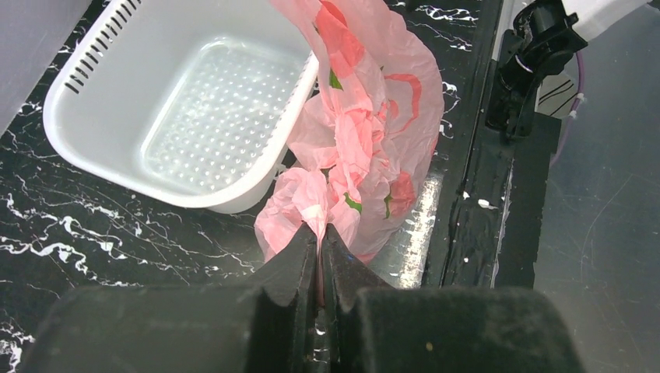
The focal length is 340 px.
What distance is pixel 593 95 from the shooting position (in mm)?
556

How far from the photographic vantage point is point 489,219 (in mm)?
496

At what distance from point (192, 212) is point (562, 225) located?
1.797ft

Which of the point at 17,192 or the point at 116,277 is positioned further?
the point at 17,192

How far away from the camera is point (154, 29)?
49.2cm

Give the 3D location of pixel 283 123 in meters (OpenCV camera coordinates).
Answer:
(-0.045, -0.074, 0.380)

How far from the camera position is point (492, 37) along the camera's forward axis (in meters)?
0.595

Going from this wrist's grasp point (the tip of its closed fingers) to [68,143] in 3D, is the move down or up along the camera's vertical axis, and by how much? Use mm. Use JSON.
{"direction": "up", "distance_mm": 71}

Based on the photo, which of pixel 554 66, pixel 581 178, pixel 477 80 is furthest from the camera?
pixel 477 80

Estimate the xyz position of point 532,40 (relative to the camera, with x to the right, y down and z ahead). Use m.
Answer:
(0.282, -0.201, 0.449)

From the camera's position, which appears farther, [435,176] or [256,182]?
[435,176]

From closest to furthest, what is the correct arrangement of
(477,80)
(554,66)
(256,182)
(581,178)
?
(256,182)
(554,66)
(581,178)
(477,80)

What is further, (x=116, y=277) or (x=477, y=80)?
(x=477, y=80)

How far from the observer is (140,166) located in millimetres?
515

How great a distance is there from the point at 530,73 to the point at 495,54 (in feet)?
0.364

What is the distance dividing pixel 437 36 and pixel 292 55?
0.260m

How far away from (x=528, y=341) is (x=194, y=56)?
0.649 meters

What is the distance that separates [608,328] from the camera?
0.448 m

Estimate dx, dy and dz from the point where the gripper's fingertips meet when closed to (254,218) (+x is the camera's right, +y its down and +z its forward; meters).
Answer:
(-0.101, 0.025, 0.349)

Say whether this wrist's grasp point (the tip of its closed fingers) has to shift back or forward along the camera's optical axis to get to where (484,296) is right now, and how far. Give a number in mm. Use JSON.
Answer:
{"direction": "back", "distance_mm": 116}

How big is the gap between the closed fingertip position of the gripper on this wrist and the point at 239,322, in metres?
0.117

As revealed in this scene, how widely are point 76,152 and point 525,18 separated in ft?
1.969

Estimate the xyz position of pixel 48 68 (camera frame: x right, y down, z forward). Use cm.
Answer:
(-48.4, -21.3, 58.3)

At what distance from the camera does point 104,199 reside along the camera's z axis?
510 millimetres

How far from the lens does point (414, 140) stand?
15.96 inches

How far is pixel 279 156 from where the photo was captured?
1.250 feet

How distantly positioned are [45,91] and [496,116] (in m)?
0.759
